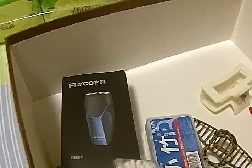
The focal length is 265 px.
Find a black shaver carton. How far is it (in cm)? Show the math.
Pixel: (98, 126)
Opposite edges: (60, 133), (134, 124)
Size in the image = √((134 - 60)² + (133 - 124)²) = 75 px
Actual size ≈ 7.8 cm
Distance from the camera = focal length · actual size / size in the image = 265 · 7.8 / 75 = 27.6 cm
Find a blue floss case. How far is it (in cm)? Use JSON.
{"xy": [178, 154], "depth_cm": 27.6}
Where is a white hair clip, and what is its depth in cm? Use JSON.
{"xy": [228, 90], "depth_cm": 34.6}
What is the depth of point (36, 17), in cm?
39.0
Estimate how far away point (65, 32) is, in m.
0.282
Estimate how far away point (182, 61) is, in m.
0.398
